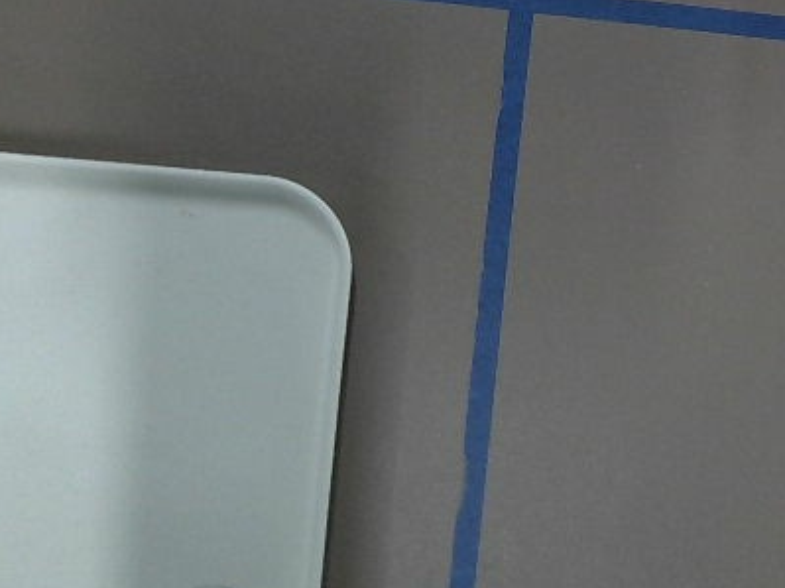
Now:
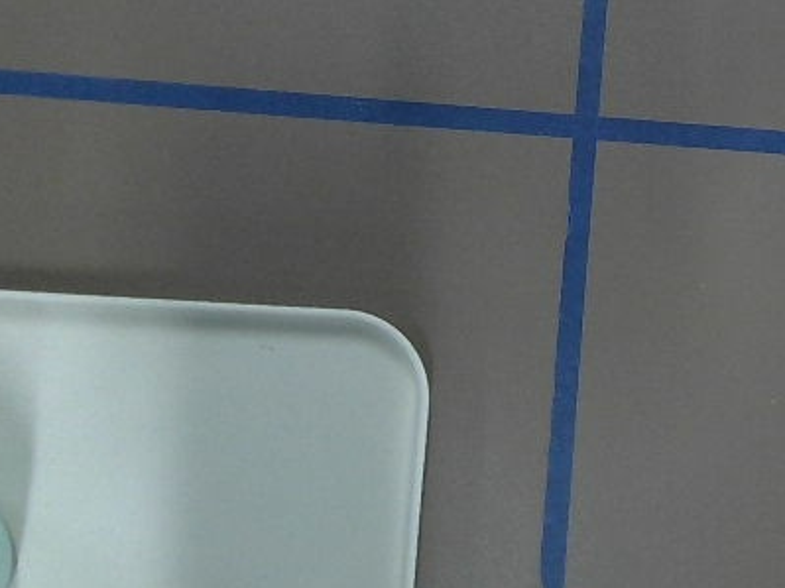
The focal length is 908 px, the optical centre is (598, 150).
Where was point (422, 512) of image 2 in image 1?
[345, 383]
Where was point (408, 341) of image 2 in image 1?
[331, 210]
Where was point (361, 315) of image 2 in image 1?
[282, 182]
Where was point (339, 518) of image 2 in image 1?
[261, 386]
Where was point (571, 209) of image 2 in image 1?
[505, 84]
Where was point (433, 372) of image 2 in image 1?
[359, 245]
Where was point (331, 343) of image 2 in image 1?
[254, 211]
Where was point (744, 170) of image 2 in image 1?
[687, 49]
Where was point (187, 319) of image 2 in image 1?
[106, 182]
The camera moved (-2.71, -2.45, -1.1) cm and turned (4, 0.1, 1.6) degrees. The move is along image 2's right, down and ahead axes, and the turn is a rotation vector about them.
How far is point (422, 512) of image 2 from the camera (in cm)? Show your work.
Same point in image 1: (345, 383)
Lens distortion: small
With the camera's turn undone = (345, 383) rotated by (-4, -0.1, -1.6) degrees = (346, 459)
Parallax in x = 346 - 422 = -76 px
Pixels from centre = 346 - 598 = -252 px
Depth = (focal length * move right - pixels from centre * move ahead) / parallax = (908 * (-2.71) - (-252) * (-1.1)) / (-76) = (-2460.68 - 277.2) / (-76) = -2737.88 / (-76) = 36.0 cm
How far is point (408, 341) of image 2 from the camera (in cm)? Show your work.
Same point in image 1: (331, 210)
Lens distortion: small
With the camera's turn undone = (331, 210) rotated by (-4, -0.1, -1.6) degrees = (330, 282)
Parallax in x = 330 - 408 = -78 px
Pixels from centre = 330 - 598 = -268 px
Depth = (focal length * move right - pixels from centre * move ahead) / parallax = (908 * (-2.71) - (-268) * (-1.1)) / (-78) = (-2460.68 - 294.8) / (-78) = -2755.48 / (-78) = 35.3 cm
